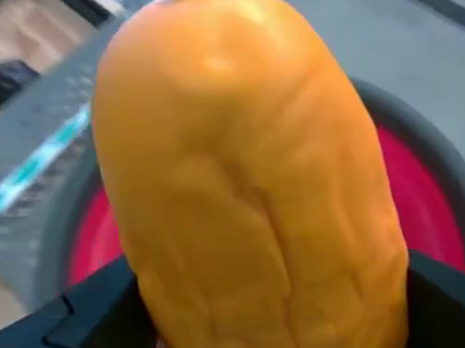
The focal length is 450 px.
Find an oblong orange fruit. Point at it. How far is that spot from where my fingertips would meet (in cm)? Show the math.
Where the fingertips would meet: at (279, 262), depth ≈ 10.9 cm
Oblong orange fruit: at (252, 203), depth ≈ 6.7 cm
Forward = object depth − fingertip depth = 6.7 − 10.9 = -4.2 cm
Right of the fingertips ≈ -0.8 cm
Down from the fingertips ≈ -1.6 cm
Total distance = √(forward² + right² + down²) = √((-4.2)² + (-0.8)² + (-1.6)²) = 4.6 cm
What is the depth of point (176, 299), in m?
0.075
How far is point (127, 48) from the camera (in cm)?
6.8
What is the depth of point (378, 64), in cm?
147.8
